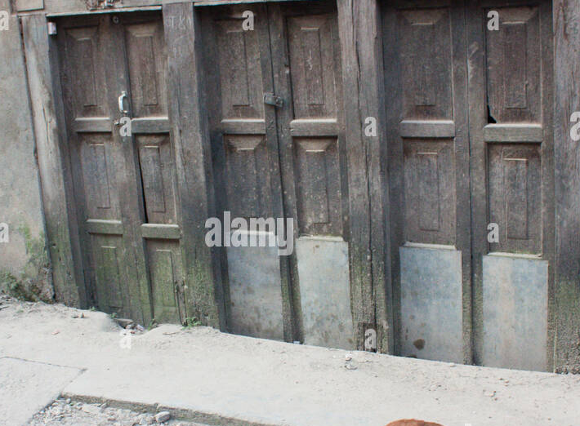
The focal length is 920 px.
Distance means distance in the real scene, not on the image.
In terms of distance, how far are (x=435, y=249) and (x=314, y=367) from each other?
3.58 feet

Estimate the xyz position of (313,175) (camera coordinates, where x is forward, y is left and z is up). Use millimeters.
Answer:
(6328, -157, 256)

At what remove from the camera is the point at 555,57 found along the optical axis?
17.4 ft

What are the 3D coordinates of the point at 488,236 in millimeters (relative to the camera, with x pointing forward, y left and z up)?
(5829, -1240, -148)

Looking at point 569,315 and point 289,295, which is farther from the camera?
point 289,295

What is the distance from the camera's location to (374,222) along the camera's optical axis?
603 cm

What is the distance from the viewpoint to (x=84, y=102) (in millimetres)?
7146

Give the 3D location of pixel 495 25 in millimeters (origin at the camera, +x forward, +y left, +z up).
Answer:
(5598, -1210, 1103)

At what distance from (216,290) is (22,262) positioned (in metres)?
1.89

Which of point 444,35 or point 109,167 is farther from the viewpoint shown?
point 109,167

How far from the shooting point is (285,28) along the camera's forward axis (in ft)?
20.4

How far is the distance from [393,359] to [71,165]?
302 centimetres

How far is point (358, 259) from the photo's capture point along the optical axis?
20.2ft

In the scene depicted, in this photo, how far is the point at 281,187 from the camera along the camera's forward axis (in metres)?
6.43

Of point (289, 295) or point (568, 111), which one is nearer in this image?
point (568, 111)

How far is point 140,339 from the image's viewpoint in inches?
261

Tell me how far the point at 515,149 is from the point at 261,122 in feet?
5.70

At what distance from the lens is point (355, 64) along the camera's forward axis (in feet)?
19.3

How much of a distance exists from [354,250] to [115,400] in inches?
72.6

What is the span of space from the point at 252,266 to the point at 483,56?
86.9 inches

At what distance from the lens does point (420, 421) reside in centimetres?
453
